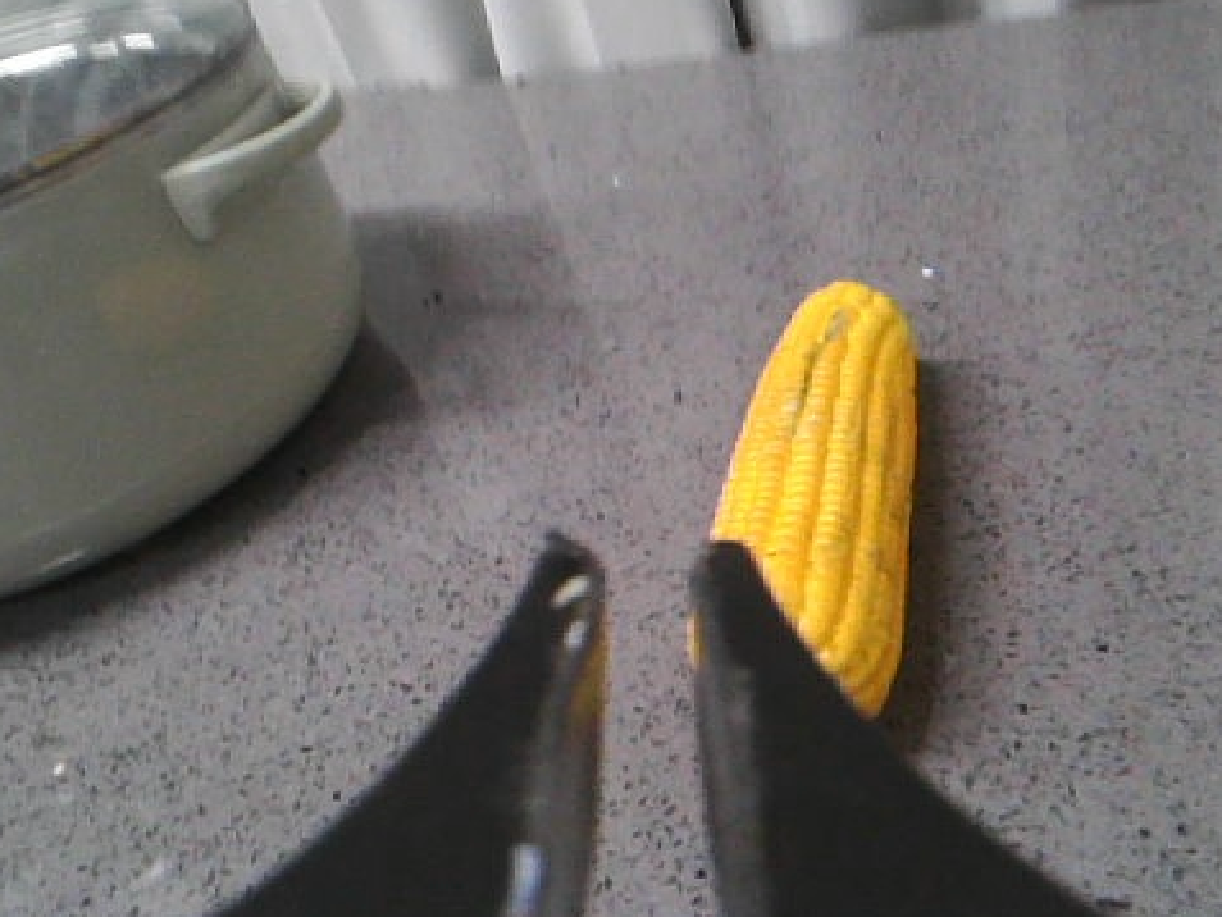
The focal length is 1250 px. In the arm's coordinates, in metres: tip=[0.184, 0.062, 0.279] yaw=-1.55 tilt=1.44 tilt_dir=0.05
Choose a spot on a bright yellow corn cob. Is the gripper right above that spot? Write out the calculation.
Bright yellow corn cob: at (818, 493)
Spot straight below the gripper: (650, 629)
Gap right in the picture ~ 0.017 m
Gap up in the picture ~ 0.153 m
Picture right, in the arm's axes = (cos(yaw), sin(yaw)) = (cos(-1.55), sin(-1.55)) = (0.021, -1.000)
Picture up, in the arm's axes = (-sin(yaw), cos(yaw)) = (1.000, 0.021)
Move = gap right * picture right + gap up * picture up = 0.017 * (0.021, -1.000) + 0.153 * (1.000, 0.021) = (0.153, -0.014) m
Target = tip + move = (0.184, 0.062) + (0.153, -0.014) = (0.337, 0.048) m
Distance to move = sqrt(0.153**2 + (-0.014)**2) = 0.154 m
Lined up (within 0.02 m)? 0.154 >= 0.02, so no
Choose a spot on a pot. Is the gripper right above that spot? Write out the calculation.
Pot: at (88, 270)
Spot straight below the gripper: (650, 629)
Gap right in the picture ~ -0.175 m
Gap up in the picture ~ 0.242 m
Picture right, in the arm's axes = (cos(yaw), sin(yaw)) = (cos(-1.55), sin(-1.55)) = (0.021, -1.000)
Picture up, in the arm's axes = (-sin(yaw), cos(yaw)) = (1.000, 0.021)
Move = gap right * picture right + gap up * picture up = -0.175 * (0.021, -1.000) + 0.242 * (1.000, 0.021) = (0.238, 0.180) m
Target = tip + move = (0.184, 0.062) + (0.238, 0.180) = (0.422, 0.242) m
Distance to move = sqrt(0.238**2 + 0.180**2) = 0.298 m
Lined up (within 0.02 m)? 0.298 >= 0.02, so no
